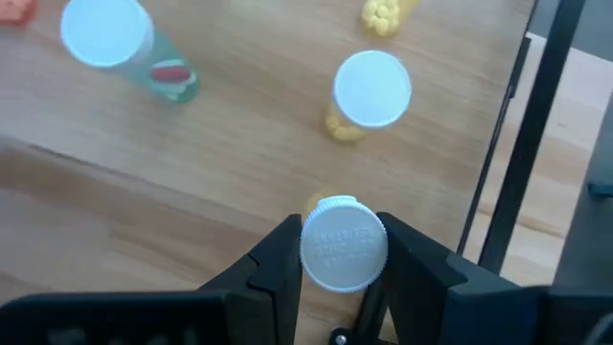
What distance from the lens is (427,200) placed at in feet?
0.55

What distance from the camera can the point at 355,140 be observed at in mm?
165

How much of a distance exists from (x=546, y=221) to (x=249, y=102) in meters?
0.34

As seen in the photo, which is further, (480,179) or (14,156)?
(14,156)

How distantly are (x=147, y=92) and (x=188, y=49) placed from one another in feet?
0.10

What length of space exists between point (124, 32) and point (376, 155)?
0.12 meters

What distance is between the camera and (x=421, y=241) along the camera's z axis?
82mm

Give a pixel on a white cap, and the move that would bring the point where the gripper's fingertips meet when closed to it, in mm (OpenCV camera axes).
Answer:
(342, 243), offset (-2, 2, -20)

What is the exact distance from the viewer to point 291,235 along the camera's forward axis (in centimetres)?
8.6

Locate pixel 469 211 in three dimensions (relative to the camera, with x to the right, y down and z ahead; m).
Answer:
(0.086, 0.021, 0.170)

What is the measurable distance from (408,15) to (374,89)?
0.09 metres

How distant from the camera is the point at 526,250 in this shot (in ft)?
1.06

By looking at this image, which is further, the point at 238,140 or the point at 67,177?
the point at 67,177

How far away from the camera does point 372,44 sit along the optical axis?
0.548 ft

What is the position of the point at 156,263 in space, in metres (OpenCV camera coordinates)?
(-0.153, 0.088, 0.302)

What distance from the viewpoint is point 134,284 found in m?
0.30

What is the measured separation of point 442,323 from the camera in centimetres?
6.1

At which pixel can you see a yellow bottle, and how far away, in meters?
(370, 91), 0.104 meters

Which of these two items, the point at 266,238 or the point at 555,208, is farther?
the point at 555,208
